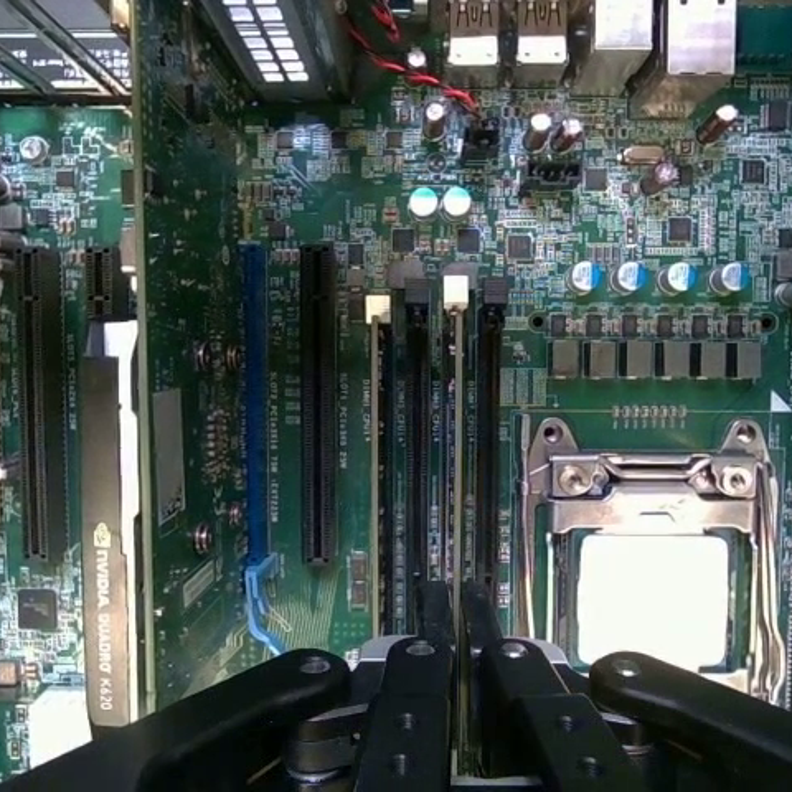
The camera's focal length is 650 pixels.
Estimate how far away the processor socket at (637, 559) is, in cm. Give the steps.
True size ≈ 6.6 cm
Edge pixels: (548, 559), (776, 559)
Size in pixels = 776 - 548 = 228 px
Distance from the camera = focal length * true size / size in pixels = 650 * 6.6 / 228 = 18.8 cm
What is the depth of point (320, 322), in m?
0.187
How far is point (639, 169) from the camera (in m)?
0.186
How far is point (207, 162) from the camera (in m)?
0.149
